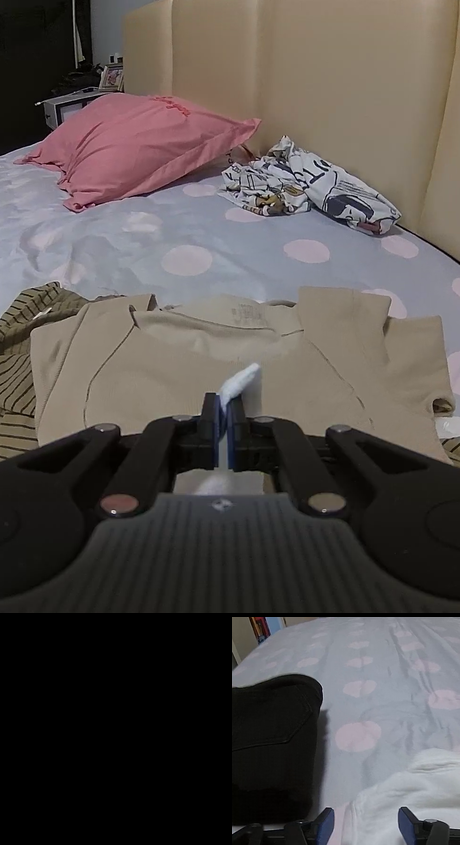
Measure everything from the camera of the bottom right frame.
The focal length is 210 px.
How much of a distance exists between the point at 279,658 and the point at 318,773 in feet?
1.958

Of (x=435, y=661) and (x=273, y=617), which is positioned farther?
(x=273, y=617)

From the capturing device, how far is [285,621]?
2979 mm

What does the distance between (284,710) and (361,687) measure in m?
0.214

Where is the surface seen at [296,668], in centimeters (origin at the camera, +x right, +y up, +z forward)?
(-14.9, 18.9, 61.4)

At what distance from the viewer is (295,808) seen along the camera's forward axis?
22.0cm

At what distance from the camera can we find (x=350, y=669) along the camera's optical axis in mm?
519

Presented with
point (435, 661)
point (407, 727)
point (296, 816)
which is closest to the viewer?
point (296, 816)

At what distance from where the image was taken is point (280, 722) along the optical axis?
9.94 inches

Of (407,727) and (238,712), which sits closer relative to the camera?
(238,712)

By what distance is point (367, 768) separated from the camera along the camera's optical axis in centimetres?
27.9

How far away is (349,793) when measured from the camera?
0.257 m

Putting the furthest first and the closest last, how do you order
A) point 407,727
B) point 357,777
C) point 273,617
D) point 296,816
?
point 273,617, point 407,727, point 357,777, point 296,816

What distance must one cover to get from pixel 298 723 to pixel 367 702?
0.178 metres

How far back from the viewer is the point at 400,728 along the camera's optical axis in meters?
0.325

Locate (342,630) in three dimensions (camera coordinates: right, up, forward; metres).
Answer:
(-0.024, 0.434, 0.853)

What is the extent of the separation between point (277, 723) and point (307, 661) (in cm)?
43.8

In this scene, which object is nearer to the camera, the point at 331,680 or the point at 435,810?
the point at 435,810

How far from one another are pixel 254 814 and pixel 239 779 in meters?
0.069

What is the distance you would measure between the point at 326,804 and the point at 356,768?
6.4cm

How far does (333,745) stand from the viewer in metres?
0.325

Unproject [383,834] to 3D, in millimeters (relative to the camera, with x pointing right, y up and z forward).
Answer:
(38, -110, 207)

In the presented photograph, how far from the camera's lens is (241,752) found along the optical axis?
217mm
